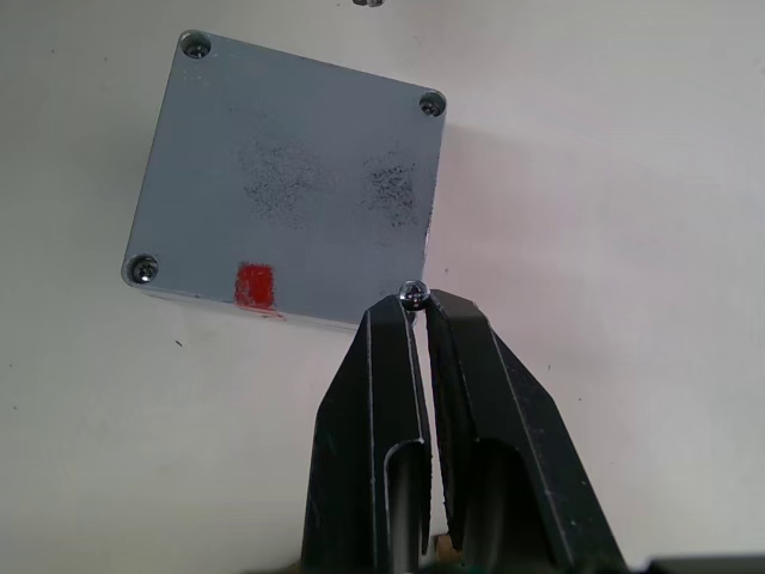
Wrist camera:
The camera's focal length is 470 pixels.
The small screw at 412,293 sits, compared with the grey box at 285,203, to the right in the photo.
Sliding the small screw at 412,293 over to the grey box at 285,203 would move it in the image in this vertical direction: up.
